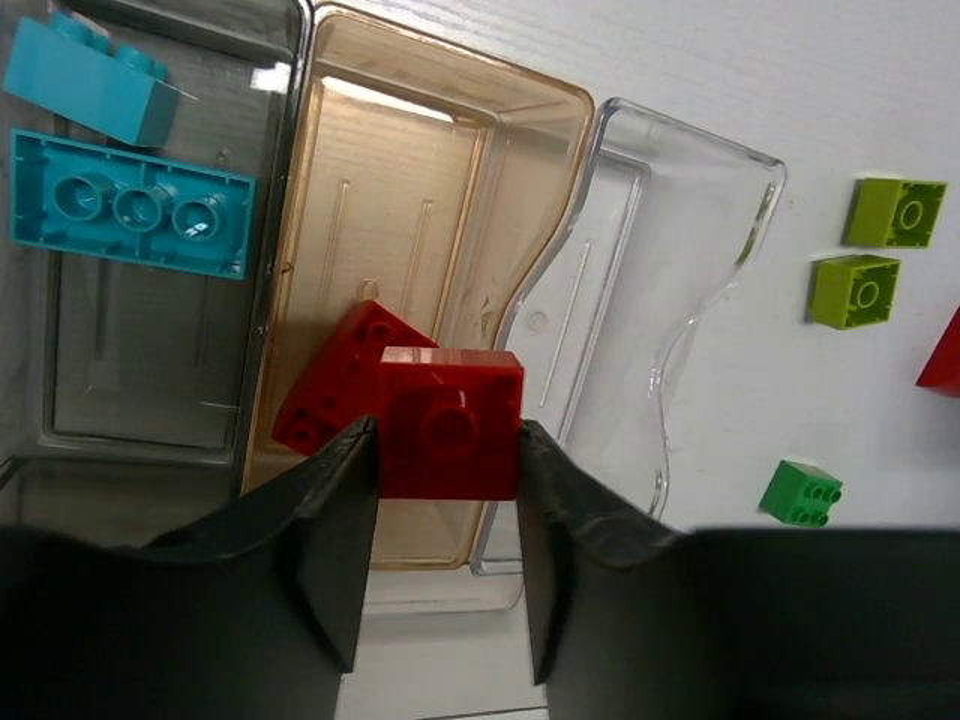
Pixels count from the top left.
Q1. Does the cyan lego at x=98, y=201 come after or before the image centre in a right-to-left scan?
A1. After.

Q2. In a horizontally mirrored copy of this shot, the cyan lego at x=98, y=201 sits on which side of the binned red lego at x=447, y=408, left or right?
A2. Right.

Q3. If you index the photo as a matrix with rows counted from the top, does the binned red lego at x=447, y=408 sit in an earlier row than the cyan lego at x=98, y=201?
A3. No.

